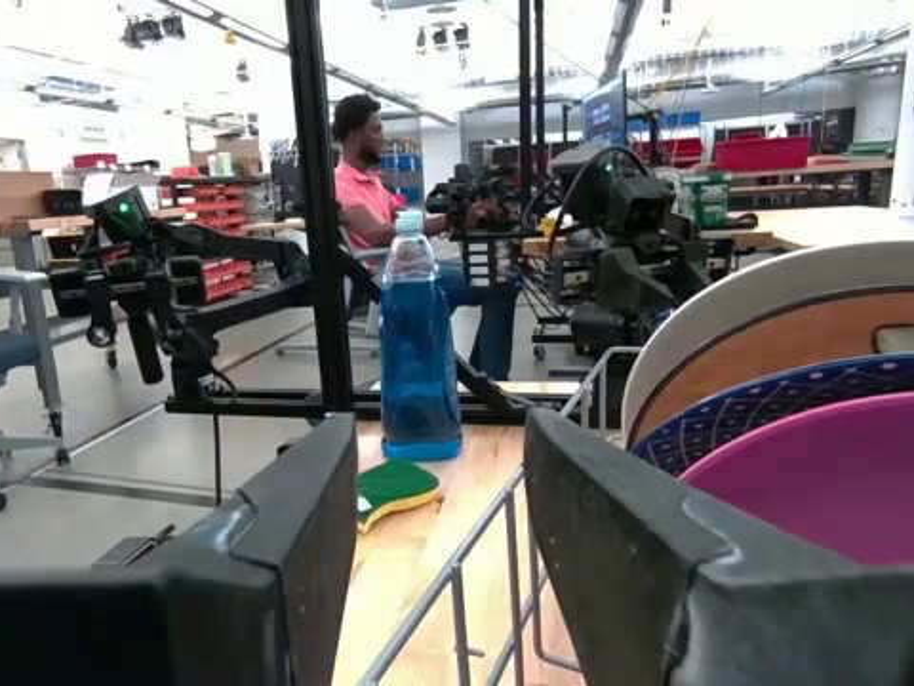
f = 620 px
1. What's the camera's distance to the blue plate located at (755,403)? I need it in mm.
approximately 199 mm
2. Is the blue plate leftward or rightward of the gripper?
right
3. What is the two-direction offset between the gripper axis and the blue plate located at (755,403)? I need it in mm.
right by 110 mm; down by 33 mm
